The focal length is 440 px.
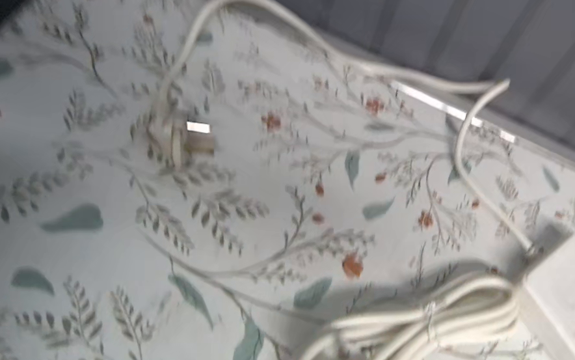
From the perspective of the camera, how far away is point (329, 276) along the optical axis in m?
0.309

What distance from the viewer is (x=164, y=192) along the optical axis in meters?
0.330

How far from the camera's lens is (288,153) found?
35.7 centimetres

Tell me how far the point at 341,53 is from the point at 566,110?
0.236 meters

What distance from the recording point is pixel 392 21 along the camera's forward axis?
420 mm

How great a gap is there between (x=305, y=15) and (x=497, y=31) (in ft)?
0.618

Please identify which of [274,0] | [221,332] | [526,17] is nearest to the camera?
[221,332]

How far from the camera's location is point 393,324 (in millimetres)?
276

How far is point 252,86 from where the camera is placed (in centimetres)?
38.5

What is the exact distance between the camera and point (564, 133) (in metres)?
0.422

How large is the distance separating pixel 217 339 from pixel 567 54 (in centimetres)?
36.5

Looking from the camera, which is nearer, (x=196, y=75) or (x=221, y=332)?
(x=221, y=332)

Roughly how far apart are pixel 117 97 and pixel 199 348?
0.182 meters

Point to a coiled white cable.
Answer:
[388,342]

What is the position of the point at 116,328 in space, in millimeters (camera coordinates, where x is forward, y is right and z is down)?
(284, -93, 81)

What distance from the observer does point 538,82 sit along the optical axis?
1.287 feet

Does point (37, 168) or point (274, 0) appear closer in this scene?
point (37, 168)

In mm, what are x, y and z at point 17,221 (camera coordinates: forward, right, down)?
(311, -151, 25)
